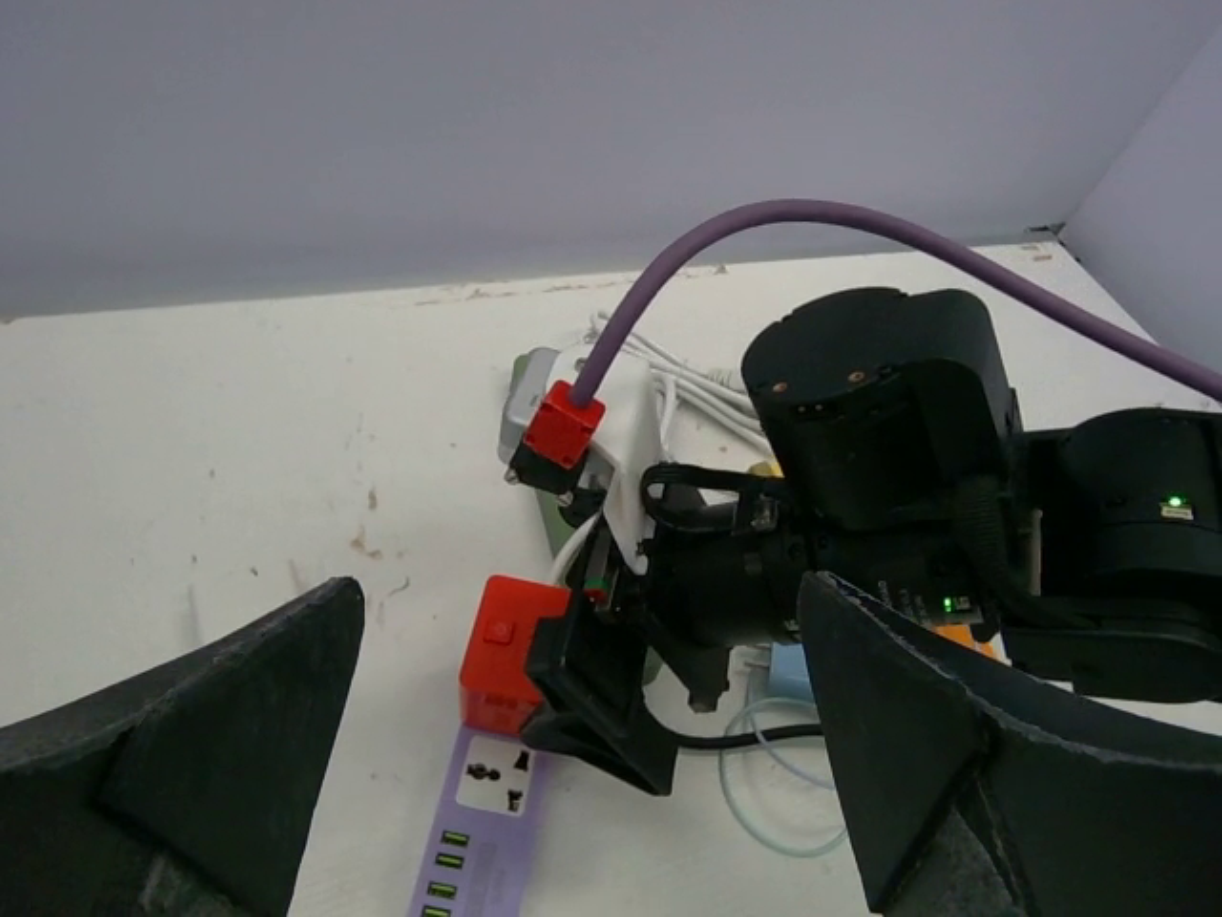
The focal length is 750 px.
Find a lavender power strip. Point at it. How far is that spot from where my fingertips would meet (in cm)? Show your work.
Where the fingertips would meet: at (582, 588), depth: about 14.8 cm
Lavender power strip: at (485, 822), depth: about 35.5 cm
Forward = object depth - fingertip depth = 35.5 - 14.8 = 20.7 cm
Right of the fingertips: about -5.8 cm
Down from the fingertips: about 14.7 cm
Straight-line distance = sqrt(forward^2 + right^2 + down^2) = sqrt(20.7^2 + (-5.8)^2 + 14.7^2) = 26.0 cm
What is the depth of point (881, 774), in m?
0.106
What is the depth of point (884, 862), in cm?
10.5
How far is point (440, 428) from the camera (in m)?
0.528
